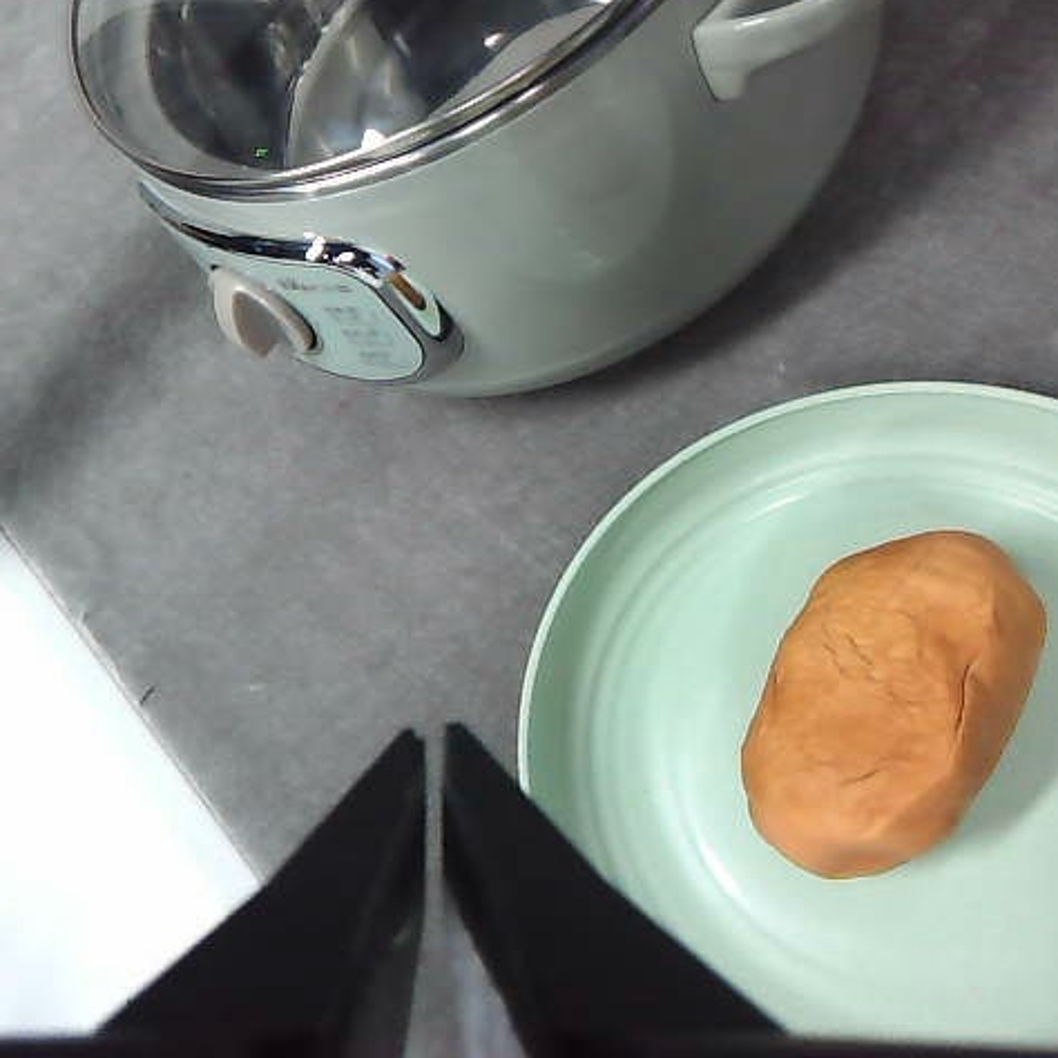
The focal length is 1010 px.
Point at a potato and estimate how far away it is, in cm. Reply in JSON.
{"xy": [905, 668], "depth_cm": 23.1}
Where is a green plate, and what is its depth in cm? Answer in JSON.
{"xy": [994, 936], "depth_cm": 24.8}
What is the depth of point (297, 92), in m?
0.411
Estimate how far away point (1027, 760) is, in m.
0.260
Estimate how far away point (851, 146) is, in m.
0.351
